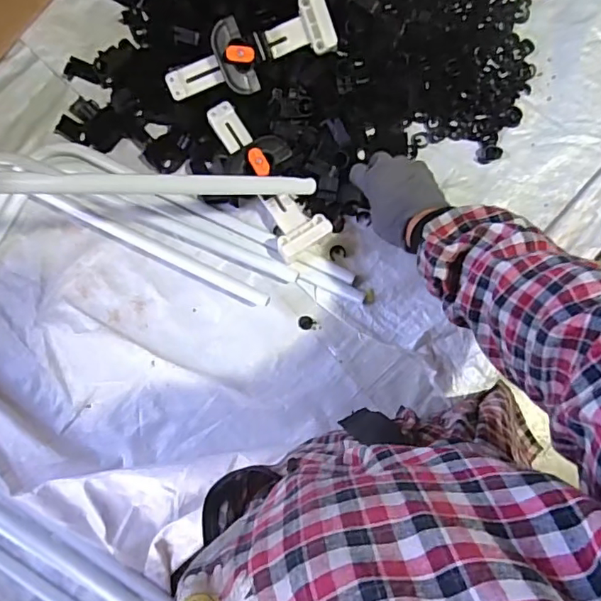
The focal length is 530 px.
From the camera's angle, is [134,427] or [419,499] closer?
[419,499]

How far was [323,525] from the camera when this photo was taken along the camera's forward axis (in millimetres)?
223

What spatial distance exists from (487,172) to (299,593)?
55.0 cm

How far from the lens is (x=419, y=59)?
63.4cm

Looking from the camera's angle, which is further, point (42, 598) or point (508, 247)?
point (42, 598)

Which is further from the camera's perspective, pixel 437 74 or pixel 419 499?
pixel 437 74

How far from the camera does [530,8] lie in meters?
0.66

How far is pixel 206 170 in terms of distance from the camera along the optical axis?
0.67 m

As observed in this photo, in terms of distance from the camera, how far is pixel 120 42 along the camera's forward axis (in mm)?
678

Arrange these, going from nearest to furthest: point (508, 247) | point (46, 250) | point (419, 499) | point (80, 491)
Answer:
point (419, 499) < point (508, 247) < point (80, 491) < point (46, 250)

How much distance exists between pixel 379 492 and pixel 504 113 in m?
0.55

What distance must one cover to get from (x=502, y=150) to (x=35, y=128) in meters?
0.60

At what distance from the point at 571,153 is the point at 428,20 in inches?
8.95

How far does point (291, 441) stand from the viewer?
0.60m

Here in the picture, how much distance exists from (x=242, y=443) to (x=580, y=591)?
1.527 ft

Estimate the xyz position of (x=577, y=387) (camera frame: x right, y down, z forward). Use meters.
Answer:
(0.158, 0.050, 0.304)

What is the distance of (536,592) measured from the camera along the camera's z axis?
16.6 centimetres

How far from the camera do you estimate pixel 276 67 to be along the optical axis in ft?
2.04

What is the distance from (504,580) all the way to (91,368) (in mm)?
578

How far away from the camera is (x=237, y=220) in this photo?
65.3 cm

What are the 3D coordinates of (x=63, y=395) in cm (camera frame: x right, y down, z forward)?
(-29.0, 11.7, 65.0)

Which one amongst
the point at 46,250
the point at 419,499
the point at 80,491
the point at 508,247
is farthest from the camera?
the point at 46,250

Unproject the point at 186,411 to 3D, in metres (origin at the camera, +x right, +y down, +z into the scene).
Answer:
(-0.134, 0.131, 0.627)
